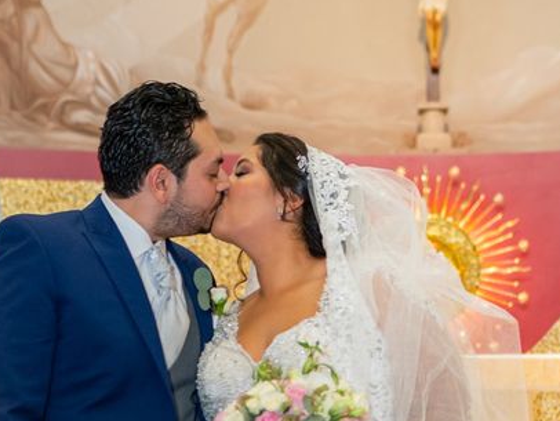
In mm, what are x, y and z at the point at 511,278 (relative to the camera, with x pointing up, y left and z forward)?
(-528, -1806, 10249)

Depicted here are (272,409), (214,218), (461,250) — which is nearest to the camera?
(272,409)

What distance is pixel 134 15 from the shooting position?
11.2m

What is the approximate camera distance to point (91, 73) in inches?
433

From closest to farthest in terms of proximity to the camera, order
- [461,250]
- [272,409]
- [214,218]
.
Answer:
[272,409], [214,218], [461,250]

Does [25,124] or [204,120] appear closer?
[204,120]

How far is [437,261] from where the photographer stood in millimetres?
3800

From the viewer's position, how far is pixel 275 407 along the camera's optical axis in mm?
3006

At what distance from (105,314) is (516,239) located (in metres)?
7.49

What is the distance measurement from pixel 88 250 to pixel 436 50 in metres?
8.20

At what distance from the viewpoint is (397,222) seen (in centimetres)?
381

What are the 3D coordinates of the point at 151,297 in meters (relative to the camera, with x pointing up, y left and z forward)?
(-0.22, 0.33, 3.33)

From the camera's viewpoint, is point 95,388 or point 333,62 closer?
point 95,388

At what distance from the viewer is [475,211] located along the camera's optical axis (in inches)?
403

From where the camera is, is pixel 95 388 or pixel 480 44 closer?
pixel 95 388

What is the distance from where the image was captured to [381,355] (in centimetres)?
345

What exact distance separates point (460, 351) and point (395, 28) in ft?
26.5

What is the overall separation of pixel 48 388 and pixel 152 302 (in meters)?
0.37

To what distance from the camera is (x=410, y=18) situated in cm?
1143

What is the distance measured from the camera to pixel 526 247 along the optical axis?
10.2m

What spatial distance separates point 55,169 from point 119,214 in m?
7.18

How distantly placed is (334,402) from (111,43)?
8.41 meters

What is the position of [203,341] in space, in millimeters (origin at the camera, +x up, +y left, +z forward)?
(-358, 209, 3565)
